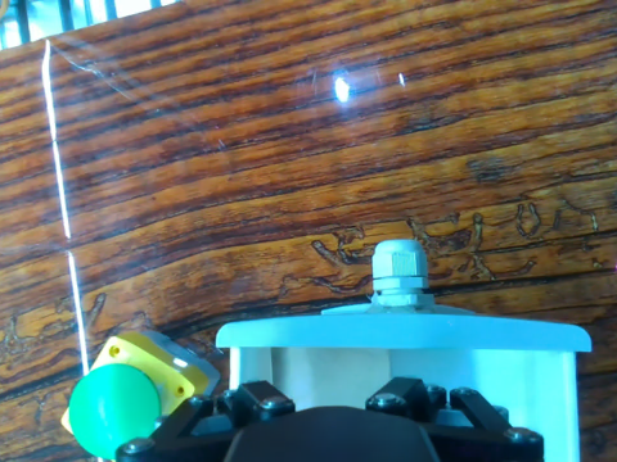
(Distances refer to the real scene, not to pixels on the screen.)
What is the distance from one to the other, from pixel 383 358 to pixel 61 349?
0.311 meters

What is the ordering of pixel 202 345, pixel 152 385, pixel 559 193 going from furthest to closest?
pixel 202 345 → pixel 559 193 → pixel 152 385

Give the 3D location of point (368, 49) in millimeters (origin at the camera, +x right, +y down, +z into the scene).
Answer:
(49, -148, 470)

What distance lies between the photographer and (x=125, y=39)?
0.502 meters

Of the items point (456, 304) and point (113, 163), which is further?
point (113, 163)

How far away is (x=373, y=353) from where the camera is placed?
281mm

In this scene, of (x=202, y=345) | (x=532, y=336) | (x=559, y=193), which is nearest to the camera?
(x=532, y=336)

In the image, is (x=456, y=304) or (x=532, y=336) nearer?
(x=532, y=336)

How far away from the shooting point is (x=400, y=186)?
1.492 ft

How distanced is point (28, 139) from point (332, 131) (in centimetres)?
25.7

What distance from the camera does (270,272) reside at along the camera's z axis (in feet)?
1.519

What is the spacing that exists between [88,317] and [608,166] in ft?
1.397

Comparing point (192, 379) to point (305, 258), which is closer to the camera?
point (192, 379)

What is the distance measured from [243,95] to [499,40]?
21.1 centimetres

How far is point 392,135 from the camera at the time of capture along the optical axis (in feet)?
1.510

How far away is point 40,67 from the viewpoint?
1.676 feet

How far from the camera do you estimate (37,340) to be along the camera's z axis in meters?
0.486

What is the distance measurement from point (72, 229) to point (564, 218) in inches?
15.46

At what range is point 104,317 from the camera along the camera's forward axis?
48.0 cm

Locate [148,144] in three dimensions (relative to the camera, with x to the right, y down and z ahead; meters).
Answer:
(-0.132, -0.072, 0.489)

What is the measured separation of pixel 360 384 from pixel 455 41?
30.3cm

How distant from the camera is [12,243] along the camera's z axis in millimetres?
498

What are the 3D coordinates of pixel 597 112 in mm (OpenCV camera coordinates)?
(222, -92, 437)
